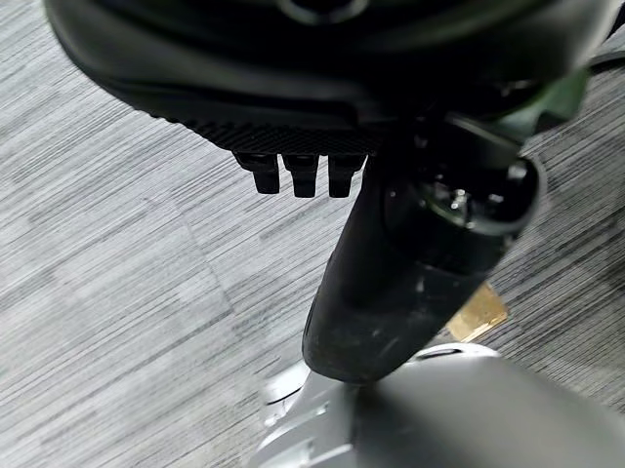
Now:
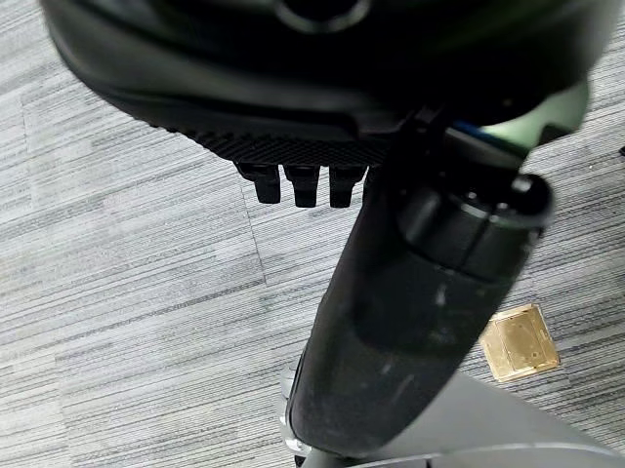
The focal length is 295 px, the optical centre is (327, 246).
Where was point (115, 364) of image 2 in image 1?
[103, 431]
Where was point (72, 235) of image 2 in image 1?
[29, 315]
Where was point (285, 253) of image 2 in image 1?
[246, 278]
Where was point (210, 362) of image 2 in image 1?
[197, 403]
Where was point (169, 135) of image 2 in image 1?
[106, 193]
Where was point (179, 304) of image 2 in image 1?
[153, 355]
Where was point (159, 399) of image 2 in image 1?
[157, 452]
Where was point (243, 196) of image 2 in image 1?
[193, 235]
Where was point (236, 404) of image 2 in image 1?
[233, 435]
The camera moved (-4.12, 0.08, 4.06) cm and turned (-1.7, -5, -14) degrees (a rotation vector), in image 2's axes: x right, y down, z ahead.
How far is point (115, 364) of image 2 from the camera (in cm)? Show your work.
Same point in image 1: (103, 431)
Lens distortion: small
With the camera's turn undone = (103, 431) rotated by (1.7, 5, 14) degrees = (111, 356)
Disparity in y = 356 - 364 = -8 px, too small to triangulate
Depth ~ 62.2 cm
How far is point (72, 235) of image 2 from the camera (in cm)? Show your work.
Same point in image 1: (29, 315)
Lens distortion: small
With the camera's turn undone = (29, 315) rotated by (1.7, 5, 14) degrees = (72, 236)
Disparity in y = 236 - 235 = 1 px, too small to triangulate
Depth ~ 66.8 cm
